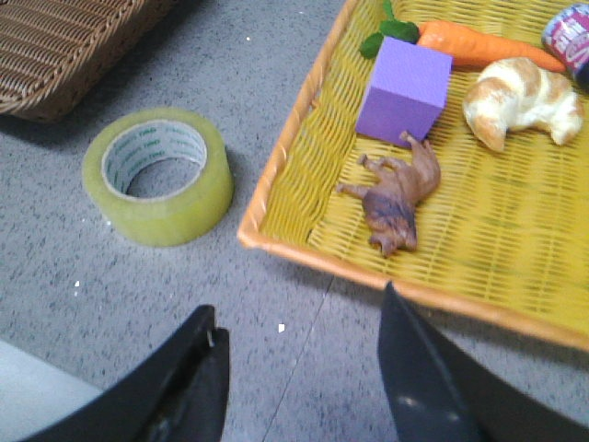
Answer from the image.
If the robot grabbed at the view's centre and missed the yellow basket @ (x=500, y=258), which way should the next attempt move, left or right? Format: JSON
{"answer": "right"}

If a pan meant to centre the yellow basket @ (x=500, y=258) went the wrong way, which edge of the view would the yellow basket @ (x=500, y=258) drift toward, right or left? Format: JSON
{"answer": "right"}

